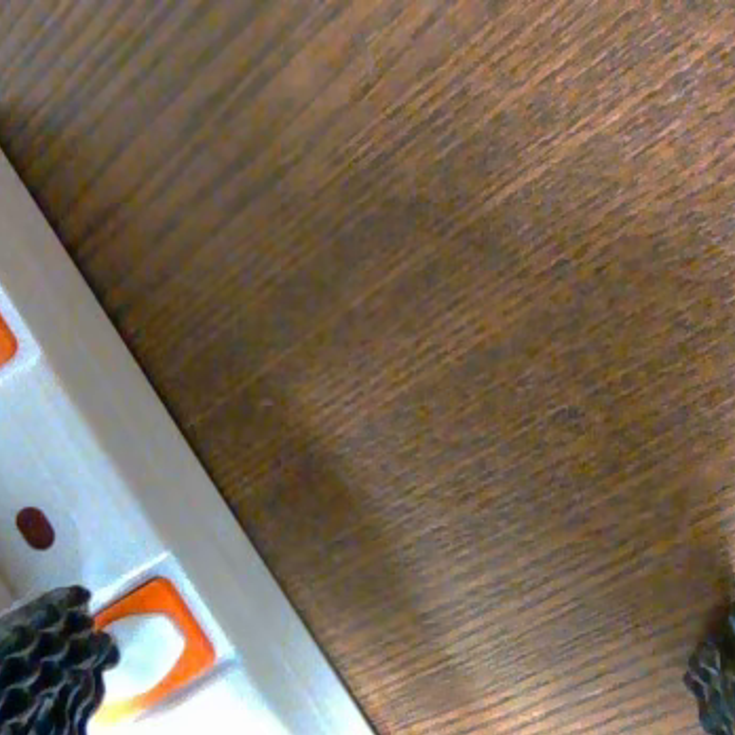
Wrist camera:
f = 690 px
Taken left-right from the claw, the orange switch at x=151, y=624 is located 3.8 centimeters left.
